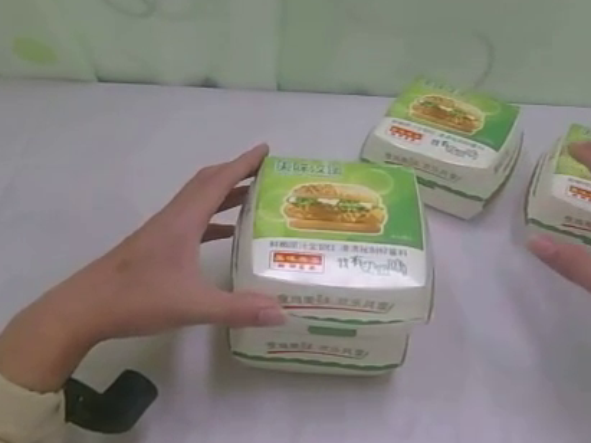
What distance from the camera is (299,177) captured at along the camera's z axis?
451mm

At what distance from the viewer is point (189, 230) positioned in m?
0.419

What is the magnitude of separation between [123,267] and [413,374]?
0.231 m

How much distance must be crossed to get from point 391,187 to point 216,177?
0.111 m

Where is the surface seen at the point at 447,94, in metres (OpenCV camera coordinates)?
(0.135, -0.126, 0.616)

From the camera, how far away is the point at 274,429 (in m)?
0.497

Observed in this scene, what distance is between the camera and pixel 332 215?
432 mm

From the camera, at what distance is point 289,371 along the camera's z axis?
1.675 feet

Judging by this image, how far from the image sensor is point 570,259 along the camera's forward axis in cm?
42.1

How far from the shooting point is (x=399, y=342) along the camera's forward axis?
0.477m

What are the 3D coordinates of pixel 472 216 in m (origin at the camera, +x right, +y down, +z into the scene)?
(0.152, -0.006, 0.613)

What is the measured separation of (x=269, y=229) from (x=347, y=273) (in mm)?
55

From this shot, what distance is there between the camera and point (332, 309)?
0.416m

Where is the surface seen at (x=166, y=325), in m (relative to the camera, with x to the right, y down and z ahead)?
(-0.072, 0.063, 0.402)

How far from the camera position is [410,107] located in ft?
1.981
